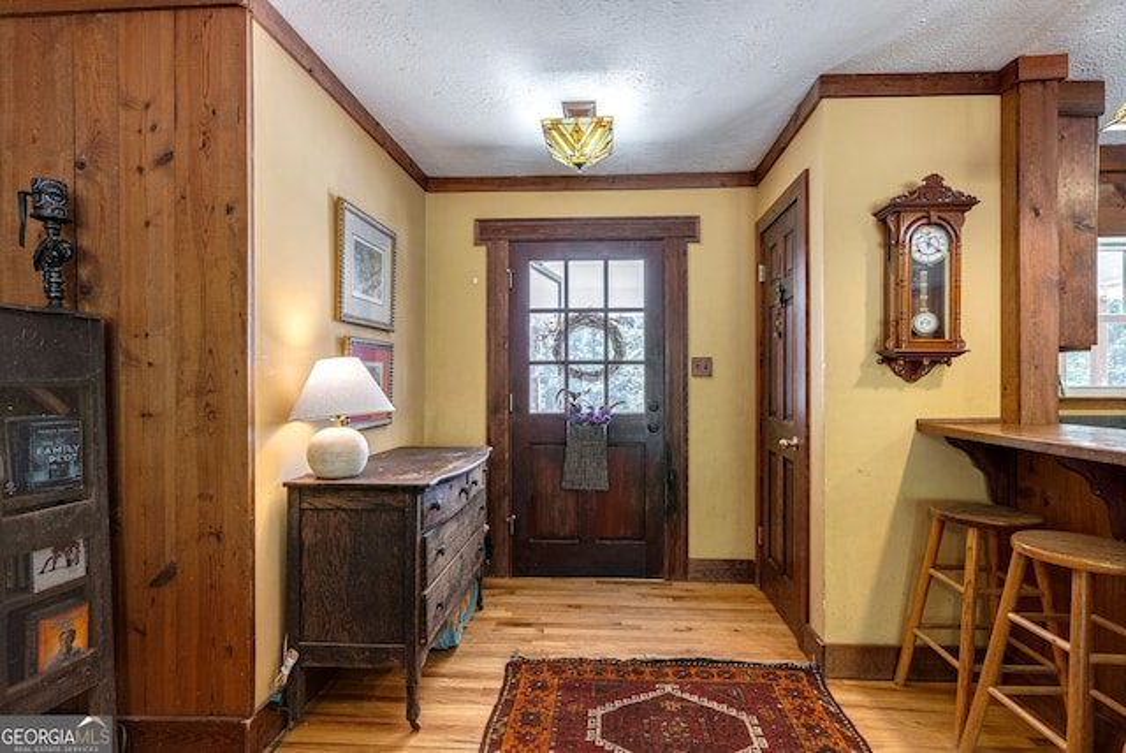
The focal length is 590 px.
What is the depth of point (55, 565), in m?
1.561
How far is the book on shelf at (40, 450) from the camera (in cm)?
153.4
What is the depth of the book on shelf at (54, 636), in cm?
155.5
